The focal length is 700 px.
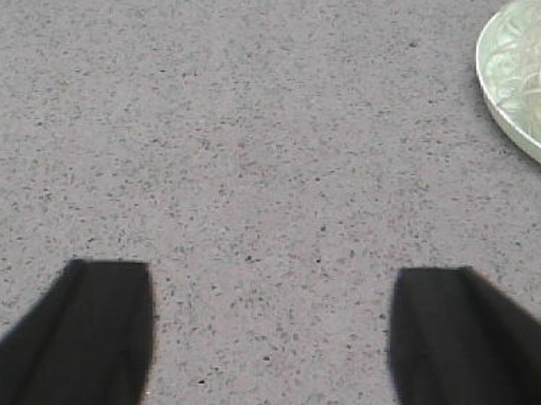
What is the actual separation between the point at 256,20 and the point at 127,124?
0.125 meters

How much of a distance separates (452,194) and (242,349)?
5.44 inches

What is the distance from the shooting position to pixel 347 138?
0.393 meters

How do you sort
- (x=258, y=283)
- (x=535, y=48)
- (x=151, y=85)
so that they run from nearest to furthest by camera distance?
(x=258, y=283) < (x=535, y=48) < (x=151, y=85)

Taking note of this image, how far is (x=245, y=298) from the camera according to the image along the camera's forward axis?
12.81 inches

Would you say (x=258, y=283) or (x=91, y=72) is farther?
(x=91, y=72)

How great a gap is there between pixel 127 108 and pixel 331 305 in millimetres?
174

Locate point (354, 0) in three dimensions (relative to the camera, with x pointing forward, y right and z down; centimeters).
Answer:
(48.3, 5.9, -14.1)

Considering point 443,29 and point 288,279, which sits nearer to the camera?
point 288,279

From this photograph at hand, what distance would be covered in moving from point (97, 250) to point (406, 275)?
0.834ft

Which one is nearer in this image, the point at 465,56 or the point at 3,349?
the point at 3,349

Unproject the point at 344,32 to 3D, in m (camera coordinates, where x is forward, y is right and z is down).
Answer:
(0.458, 0.049, -0.112)

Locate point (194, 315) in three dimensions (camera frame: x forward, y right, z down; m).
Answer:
(0.320, -0.034, 0.050)

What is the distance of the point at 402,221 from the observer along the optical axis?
354mm

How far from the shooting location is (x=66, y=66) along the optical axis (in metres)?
0.434

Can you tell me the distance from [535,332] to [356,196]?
27.6cm

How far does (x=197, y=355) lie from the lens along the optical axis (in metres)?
0.307

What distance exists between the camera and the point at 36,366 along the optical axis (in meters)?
0.087

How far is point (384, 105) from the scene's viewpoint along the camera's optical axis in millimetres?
410

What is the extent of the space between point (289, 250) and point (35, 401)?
0.263 m

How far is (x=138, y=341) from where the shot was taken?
0.102 m

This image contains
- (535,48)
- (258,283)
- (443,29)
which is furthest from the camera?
(443,29)

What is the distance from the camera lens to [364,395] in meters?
0.295
